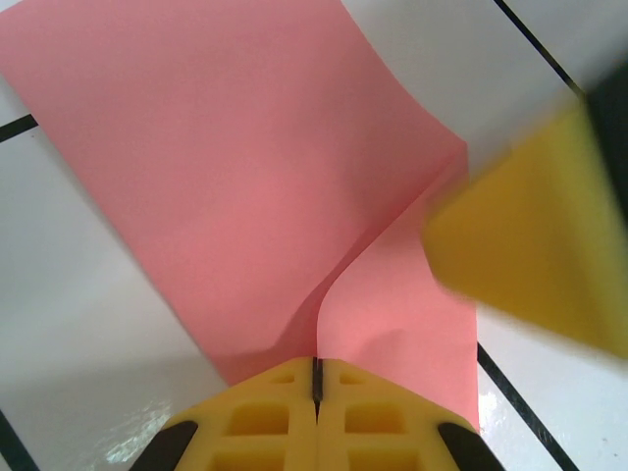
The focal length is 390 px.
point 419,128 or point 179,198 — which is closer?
point 179,198

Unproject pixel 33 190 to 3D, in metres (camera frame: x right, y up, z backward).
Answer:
(-0.069, 0.012, -0.095)

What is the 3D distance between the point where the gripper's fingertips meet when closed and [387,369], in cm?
1.9

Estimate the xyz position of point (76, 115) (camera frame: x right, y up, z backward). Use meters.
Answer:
(-0.062, 0.032, -0.102)

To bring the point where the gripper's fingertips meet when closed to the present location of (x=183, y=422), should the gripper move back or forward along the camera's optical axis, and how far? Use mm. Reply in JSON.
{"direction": "back", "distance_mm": 30}

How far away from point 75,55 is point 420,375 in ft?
0.42

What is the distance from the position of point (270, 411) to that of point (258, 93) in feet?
0.28

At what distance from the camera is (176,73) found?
4.36 inches

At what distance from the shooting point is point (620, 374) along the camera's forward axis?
4.55 inches

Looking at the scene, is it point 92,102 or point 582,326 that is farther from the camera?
point 92,102

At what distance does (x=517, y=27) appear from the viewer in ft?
0.48

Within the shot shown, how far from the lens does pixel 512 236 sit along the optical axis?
0.185ft

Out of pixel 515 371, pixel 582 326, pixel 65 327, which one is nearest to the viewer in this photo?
pixel 582 326

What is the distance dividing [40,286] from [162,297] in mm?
27

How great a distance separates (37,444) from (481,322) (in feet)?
0.37

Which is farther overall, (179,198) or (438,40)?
(438,40)

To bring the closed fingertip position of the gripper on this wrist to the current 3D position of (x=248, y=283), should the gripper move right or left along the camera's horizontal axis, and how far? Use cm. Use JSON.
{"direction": "left", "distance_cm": 1.8}

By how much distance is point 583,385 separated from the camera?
0.11 m

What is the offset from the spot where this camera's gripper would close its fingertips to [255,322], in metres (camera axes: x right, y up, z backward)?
(-0.016, 0.013, -0.004)

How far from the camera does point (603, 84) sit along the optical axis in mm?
42

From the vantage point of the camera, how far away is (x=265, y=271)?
0.10 metres

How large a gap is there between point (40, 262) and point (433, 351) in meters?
0.10

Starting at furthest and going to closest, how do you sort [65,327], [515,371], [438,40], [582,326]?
[438,40]
[515,371]
[65,327]
[582,326]

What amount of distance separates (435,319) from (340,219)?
0.124 ft

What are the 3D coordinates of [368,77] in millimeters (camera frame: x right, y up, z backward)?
(18, 52, -125)

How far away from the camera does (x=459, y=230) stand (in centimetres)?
6.7

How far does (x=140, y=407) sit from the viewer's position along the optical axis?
8.8 centimetres
